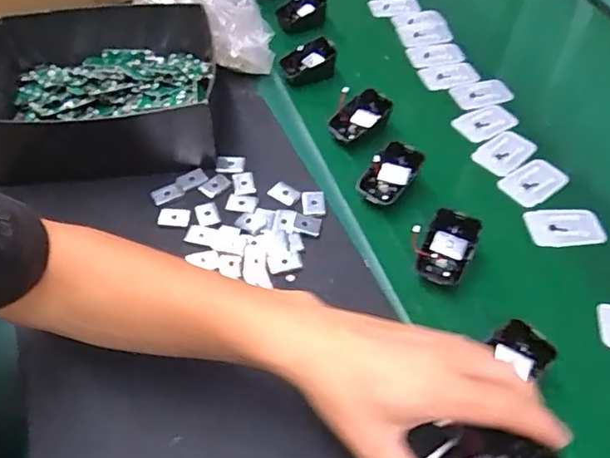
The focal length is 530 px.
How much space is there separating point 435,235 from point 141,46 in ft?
1.361

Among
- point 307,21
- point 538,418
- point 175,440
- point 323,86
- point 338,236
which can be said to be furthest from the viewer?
point 307,21

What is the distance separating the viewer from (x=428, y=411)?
0.953 feet

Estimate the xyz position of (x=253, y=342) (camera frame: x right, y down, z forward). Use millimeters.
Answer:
(-31, 68, 315)

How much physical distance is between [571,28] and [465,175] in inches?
21.28

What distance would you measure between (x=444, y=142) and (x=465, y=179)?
6.0 centimetres

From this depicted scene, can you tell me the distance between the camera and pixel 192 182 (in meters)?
0.541

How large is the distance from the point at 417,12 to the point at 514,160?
1.009 feet

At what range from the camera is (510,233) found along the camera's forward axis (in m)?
0.534

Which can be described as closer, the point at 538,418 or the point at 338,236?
the point at 538,418

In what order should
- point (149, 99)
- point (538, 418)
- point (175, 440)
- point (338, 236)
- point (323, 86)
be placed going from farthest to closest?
point (323, 86)
point (149, 99)
point (338, 236)
point (175, 440)
point (538, 418)

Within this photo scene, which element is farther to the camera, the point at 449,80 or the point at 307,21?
the point at 307,21

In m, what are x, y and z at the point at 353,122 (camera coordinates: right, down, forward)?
(0.056, -0.123, 0.617)

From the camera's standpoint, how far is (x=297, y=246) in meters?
0.496

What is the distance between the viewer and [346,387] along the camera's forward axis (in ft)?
0.974

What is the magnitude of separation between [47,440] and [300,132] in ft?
1.291

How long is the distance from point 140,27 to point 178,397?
44.4cm

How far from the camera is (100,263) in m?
0.351

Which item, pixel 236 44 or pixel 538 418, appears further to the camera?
pixel 236 44

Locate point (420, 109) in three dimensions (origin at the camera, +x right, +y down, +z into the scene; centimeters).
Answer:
(13.9, -14.5, 65.2)

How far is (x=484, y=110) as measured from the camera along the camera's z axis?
64.3 centimetres

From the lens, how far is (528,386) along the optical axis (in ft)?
0.991

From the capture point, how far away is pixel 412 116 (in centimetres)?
64.6
